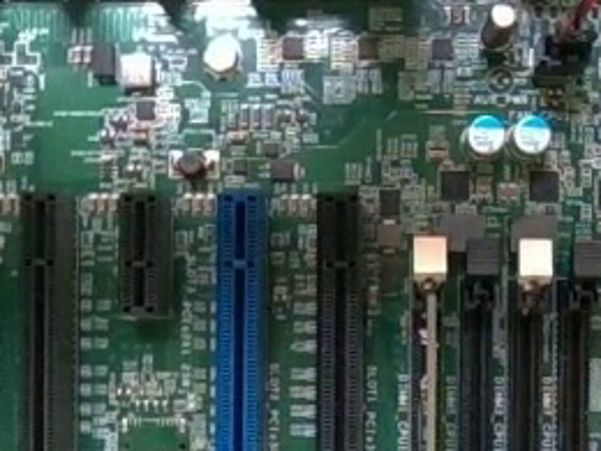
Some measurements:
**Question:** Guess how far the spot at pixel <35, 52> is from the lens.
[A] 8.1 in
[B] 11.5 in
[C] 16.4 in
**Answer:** [A] 8.1 in

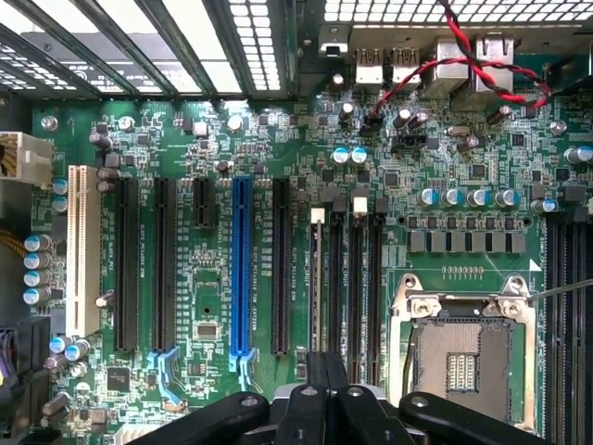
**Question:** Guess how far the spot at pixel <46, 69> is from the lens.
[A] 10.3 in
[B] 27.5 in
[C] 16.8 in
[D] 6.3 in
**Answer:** [D] 6.3 in

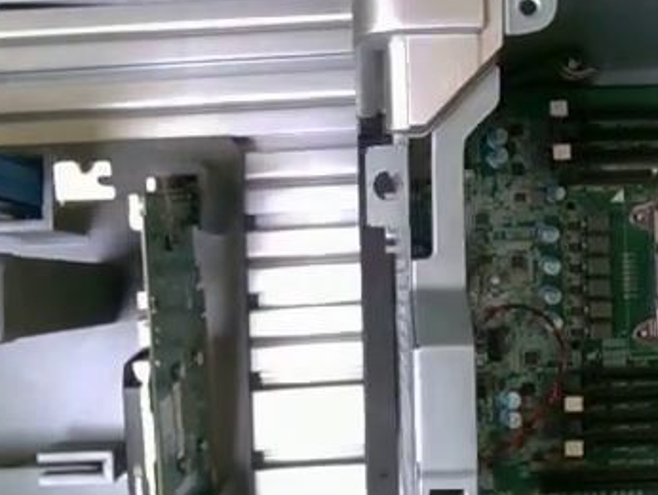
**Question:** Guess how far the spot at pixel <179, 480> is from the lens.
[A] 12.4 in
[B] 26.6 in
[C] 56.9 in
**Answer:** [A] 12.4 in

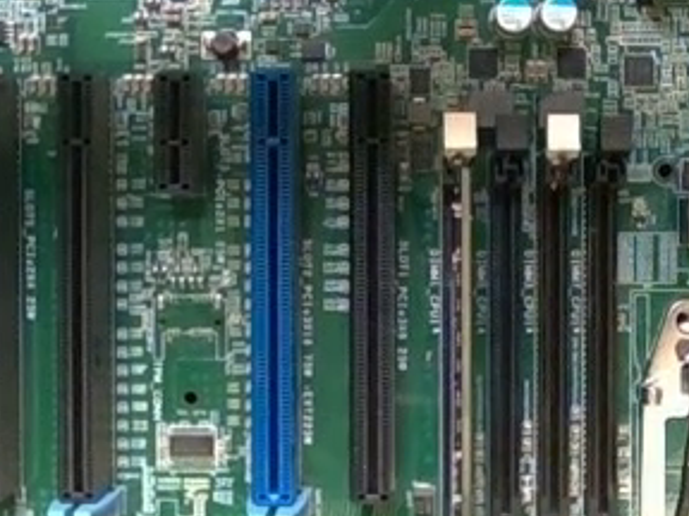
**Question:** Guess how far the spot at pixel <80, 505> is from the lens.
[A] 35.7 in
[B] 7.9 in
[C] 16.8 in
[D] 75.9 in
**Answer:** [B] 7.9 in

